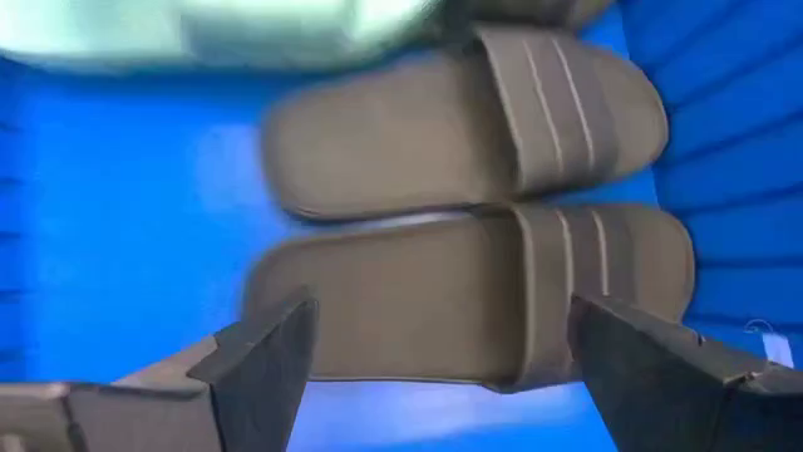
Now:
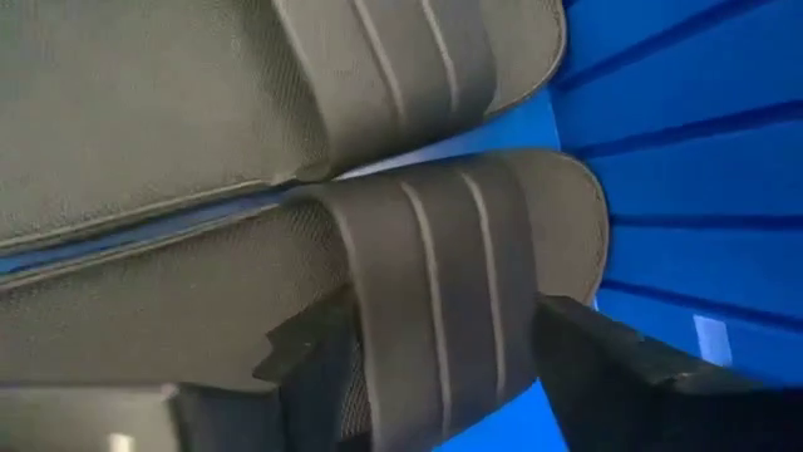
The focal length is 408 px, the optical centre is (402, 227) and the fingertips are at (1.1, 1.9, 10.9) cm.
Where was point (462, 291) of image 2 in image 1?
[587, 289]
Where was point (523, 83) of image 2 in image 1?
[635, 161]
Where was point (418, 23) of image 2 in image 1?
[574, 118]
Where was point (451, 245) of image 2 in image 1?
[582, 257]
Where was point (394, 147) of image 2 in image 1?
[552, 190]
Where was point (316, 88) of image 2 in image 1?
[520, 147]
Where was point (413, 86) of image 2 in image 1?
[567, 153]
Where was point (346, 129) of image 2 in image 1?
[532, 173]
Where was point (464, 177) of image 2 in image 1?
[594, 215]
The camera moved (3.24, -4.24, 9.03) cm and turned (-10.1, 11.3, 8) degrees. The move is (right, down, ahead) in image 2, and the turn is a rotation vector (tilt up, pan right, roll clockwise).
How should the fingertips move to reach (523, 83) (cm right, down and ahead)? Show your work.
In image 1: (635, 161)
Lens distortion: small, but the shift is too small to rely on once the turn is undone
Depth by eye ≈ 16.1 cm
Right of the camera = (x − centre x) × depth ÷ focal length = (523 − 402) × 16.1 ÷ 408 = 4.8 cm
Down from the camera = (y − centre y) × depth ÷ focal length = (83 − 227) × 16.1 ÷ 408 = -5.7 cm
Offset = (right, down, depth) − fingertips = (4.8, -5.7, 16.1) − (1.1, 1.9, 10.9) = (3.7, -7.6, 5.2) cm
Is that point where the fingertips would close? no
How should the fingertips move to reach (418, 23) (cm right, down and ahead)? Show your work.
In image 1: (574, 118)
Lens distortion: small
With the camera's turn undone = (574, 118) rotated by (10.1, -11.3, -8) degrees = (472, 27)
Parallax in x = 472 − 418 = 54 px
Pixels from centre = 472 − 402 = 70 px
Depth = (focal length × move right − pixels from centre × move ahead) ÷ parallax = (408 × 3.24 − 70 × 9.03) ÷ 54 = (1321.92 − 632.1) ÷ 54 = 689.82 ÷ 54 = 12.8 cm
Right of the camera = (x − centre x) × depth ÷ focal length = (418 − 402) × 12.8 ÷ 408 = 0.5 cm
Down from the camera = (y − centre y) × depth ÷ focal length = (23 − 227) × 12.8 ÷ 408 = -6.4 cm
Offset = (right, down, depth) − fingertips = (0.5, -6.4, 12.8) − (1.1, 1.9, 10.9) = (-0.6, -8.3, 1.9) cm
Is that point where the fingertips would close? no
